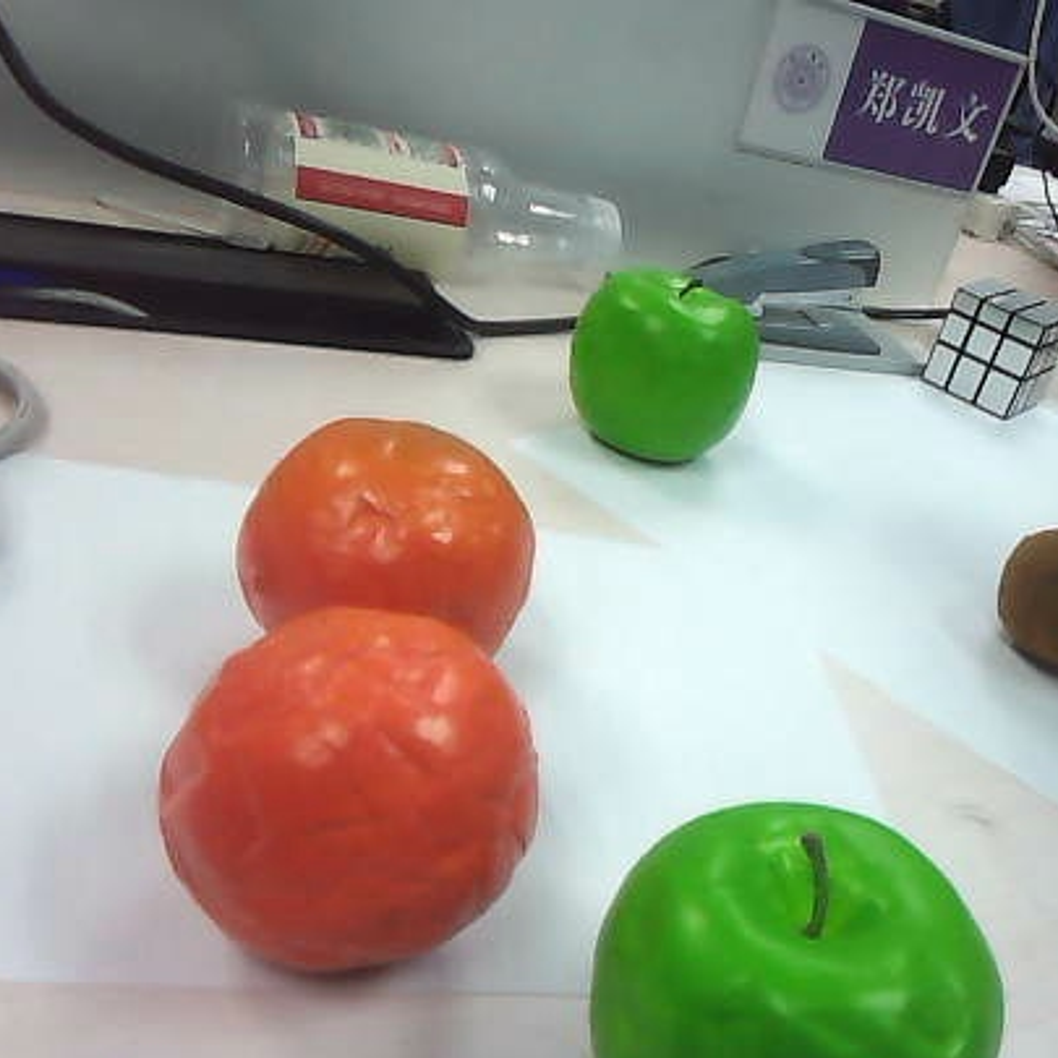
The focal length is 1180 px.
Moving at the same steady speed straight from the camera, which could the gripper reach first, the plastic bottle located at x=434, y=202 or the green apple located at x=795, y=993? the green apple
Suppose a light puff of air blows the dimpled orange-red orange located at x=348, y=782 slightly toward the camera's left. Do the dimpled orange-red orange located at x=348, y=782 and the stapler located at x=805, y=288 end up further apart or closer together? further apart
Suppose the plastic bottle located at x=434, y=202 is pushed on its right side, camera view. Does it slide toward the green apple? no
After spinning the image half a turn, is the green apple on the right-hand side? no
To put the dimpled orange-red orange located at x=348, y=782 at the image centre by sliding the object itself, should it move left or right? right
If the stapler were pushed to the right in the image, would it end up nearer the photo's centre? no
